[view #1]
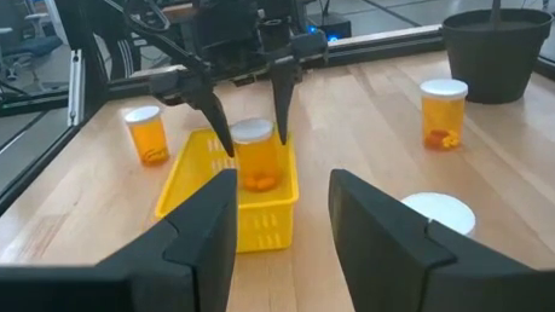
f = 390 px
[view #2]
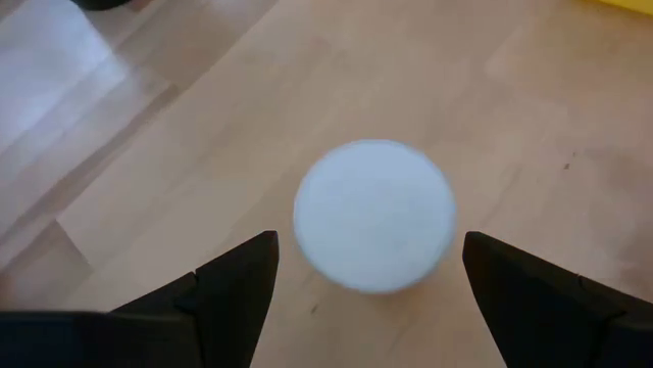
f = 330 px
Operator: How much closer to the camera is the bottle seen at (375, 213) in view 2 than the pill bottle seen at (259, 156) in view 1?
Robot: 29.5 cm.
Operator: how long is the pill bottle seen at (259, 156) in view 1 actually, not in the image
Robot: About 7.5 cm.
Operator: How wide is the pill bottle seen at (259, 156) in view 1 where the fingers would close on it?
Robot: About 4.5 cm.
